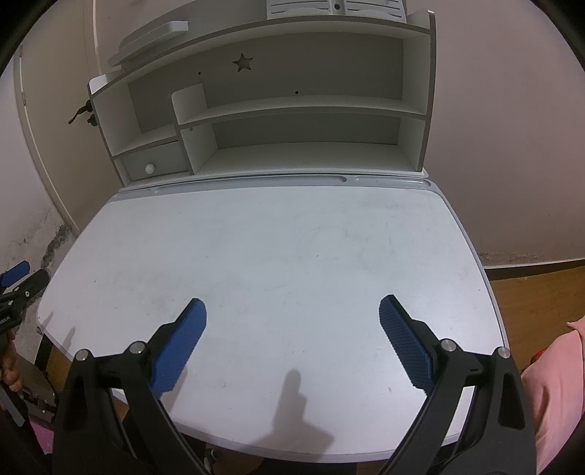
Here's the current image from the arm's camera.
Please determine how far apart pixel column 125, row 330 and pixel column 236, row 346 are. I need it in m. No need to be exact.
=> 0.15 metres
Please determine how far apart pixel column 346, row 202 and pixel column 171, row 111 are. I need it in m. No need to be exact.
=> 0.38 metres
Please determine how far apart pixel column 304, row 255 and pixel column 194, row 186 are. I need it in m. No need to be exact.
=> 0.29 metres
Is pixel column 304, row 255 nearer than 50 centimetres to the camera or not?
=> Yes
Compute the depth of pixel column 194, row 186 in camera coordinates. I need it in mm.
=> 417 millimetres
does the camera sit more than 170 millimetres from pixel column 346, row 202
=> Yes
